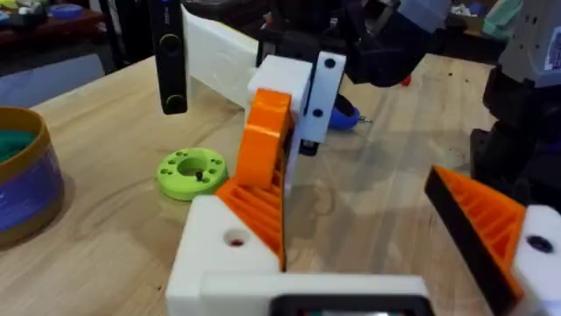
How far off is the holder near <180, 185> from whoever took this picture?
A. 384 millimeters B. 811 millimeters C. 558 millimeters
A
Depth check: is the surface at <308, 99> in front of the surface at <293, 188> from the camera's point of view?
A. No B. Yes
B
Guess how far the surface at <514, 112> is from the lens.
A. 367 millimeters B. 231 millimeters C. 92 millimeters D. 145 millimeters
A
